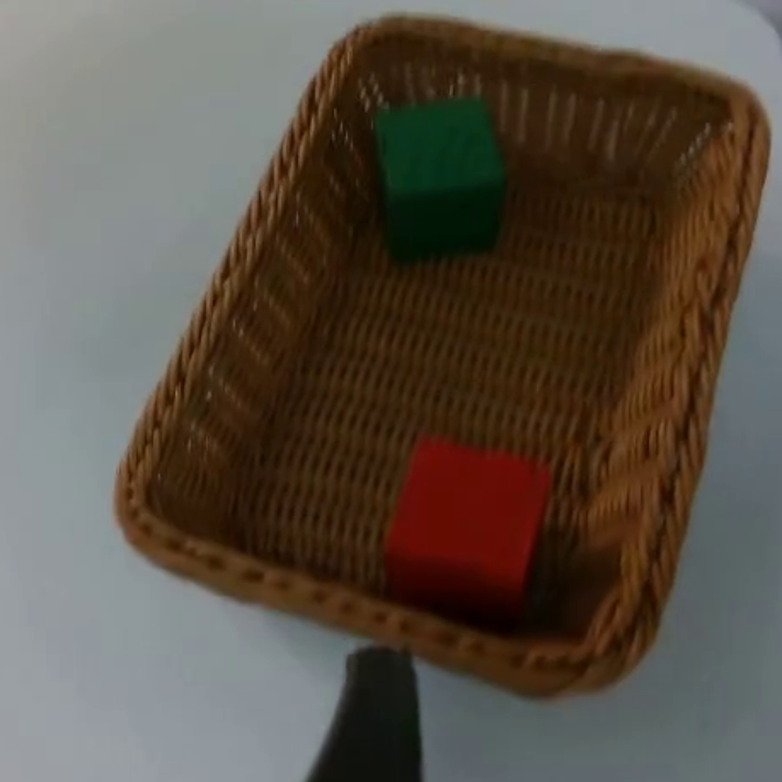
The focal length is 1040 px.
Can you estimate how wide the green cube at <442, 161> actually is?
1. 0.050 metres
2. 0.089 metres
1

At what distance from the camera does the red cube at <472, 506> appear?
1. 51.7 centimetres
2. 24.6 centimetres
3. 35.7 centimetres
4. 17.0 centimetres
3

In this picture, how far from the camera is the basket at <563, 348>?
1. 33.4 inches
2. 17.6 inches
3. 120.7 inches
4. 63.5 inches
2

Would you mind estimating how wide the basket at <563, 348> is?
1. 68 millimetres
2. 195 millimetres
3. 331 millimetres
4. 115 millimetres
2

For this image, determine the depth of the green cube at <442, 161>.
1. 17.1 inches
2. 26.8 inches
1

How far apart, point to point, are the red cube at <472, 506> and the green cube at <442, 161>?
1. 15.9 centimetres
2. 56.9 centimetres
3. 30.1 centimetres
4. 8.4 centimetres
1

